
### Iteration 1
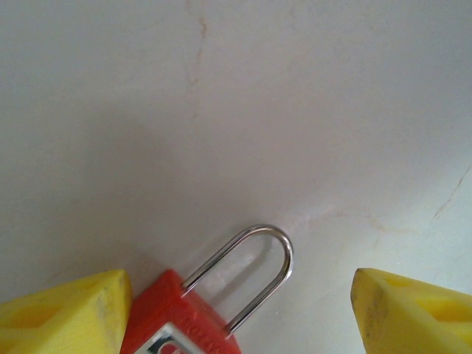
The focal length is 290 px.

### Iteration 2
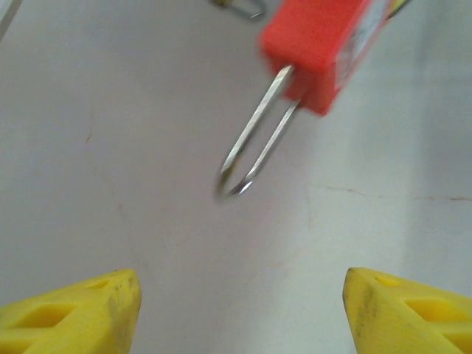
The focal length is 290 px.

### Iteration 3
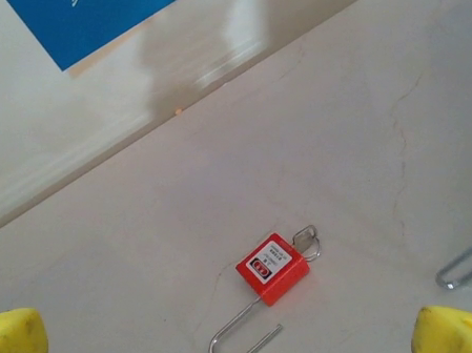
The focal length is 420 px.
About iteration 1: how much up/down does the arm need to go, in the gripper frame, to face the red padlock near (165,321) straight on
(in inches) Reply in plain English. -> Offset is 0.4 inches down.
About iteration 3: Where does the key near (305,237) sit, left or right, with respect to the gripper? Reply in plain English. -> Looks like right.
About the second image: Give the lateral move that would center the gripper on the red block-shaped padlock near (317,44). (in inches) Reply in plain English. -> Probably 0.7 inches right.
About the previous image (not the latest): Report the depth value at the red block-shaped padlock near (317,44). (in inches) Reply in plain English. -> Approximately 2.8 inches.
